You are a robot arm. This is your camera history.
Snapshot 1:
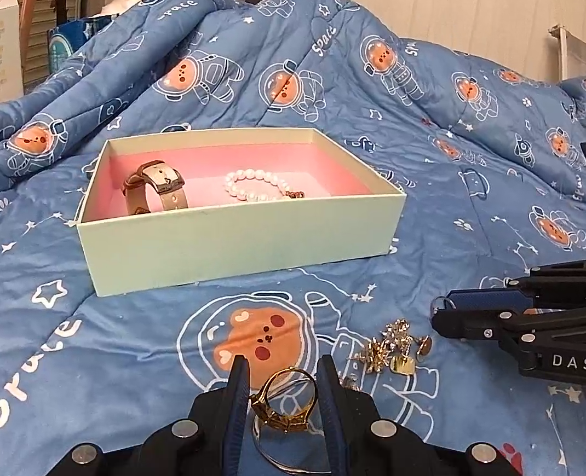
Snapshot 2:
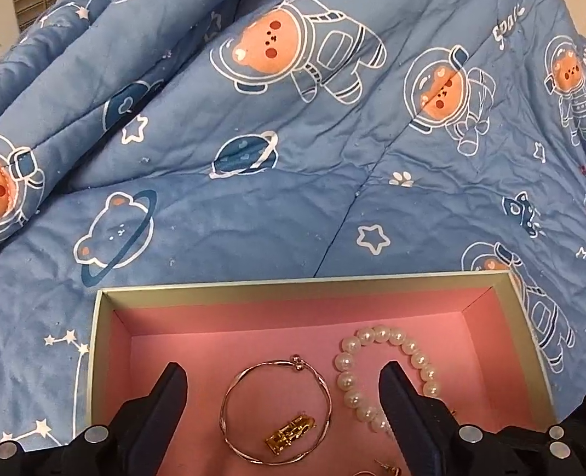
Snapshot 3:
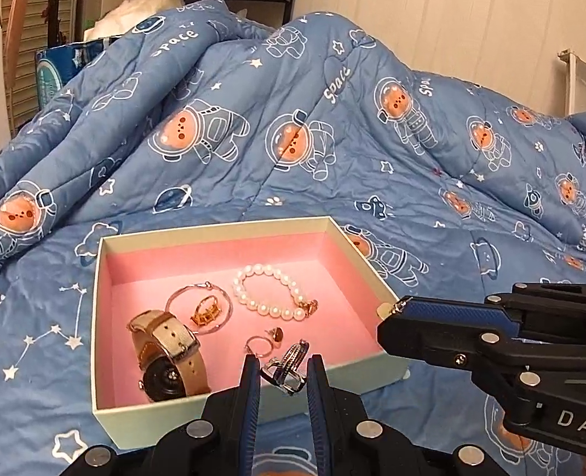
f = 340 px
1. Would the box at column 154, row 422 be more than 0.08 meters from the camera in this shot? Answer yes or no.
Yes.
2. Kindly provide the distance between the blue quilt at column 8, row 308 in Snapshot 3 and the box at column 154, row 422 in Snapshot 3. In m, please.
Roughly 0.172 meters.
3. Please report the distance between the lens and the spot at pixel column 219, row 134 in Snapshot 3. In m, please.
Roughly 0.362 meters.
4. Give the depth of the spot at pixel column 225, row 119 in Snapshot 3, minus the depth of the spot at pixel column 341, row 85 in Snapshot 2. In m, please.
0.143 meters.
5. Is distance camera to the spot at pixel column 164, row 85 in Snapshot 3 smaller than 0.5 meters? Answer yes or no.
Yes.
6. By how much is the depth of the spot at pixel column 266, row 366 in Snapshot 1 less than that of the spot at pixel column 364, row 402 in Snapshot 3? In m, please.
0.056 meters.
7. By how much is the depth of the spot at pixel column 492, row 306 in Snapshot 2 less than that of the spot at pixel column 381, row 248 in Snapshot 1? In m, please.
0.069 meters.
